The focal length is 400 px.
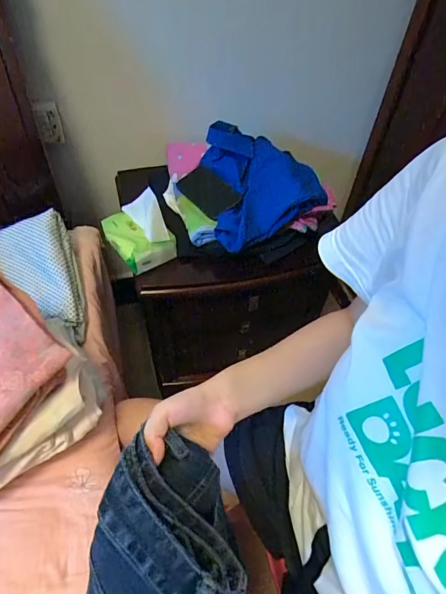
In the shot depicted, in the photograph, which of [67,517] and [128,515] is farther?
[67,517]

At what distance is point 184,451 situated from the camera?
35.7cm

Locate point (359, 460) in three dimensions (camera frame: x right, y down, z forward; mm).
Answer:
(102, 123, 297)

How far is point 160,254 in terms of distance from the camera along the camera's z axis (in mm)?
781

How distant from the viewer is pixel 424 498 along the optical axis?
0.23 meters

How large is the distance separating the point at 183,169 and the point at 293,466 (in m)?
0.71

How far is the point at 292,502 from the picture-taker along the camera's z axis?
0.49 meters

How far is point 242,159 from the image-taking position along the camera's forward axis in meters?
0.87

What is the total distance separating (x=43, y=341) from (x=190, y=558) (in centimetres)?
31.5

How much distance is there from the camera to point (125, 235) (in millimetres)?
783

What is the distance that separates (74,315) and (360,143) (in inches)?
36.45

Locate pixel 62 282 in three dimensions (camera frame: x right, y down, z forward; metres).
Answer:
(-0.295, -0.026, 0.730)

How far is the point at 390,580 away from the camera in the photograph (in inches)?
11.02

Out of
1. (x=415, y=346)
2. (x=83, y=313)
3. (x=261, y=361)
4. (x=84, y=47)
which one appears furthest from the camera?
(x=83, y=313)

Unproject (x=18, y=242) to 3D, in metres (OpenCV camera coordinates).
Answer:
(-0.390, -0.104, 0.755)

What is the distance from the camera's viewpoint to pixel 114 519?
31.6 cm

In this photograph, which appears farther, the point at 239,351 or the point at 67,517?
the point at 239,351

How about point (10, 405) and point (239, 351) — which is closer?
point (10, 405)

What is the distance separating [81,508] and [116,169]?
79.3 cm

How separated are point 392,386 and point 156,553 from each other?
219 millimetres

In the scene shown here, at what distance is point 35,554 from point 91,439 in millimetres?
156

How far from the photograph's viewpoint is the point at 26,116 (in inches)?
31.24

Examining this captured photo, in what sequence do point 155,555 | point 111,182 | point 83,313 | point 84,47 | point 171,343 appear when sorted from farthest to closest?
point 111,182 → point 171,343 → point 83,313 → point 84,47 → point 155,555
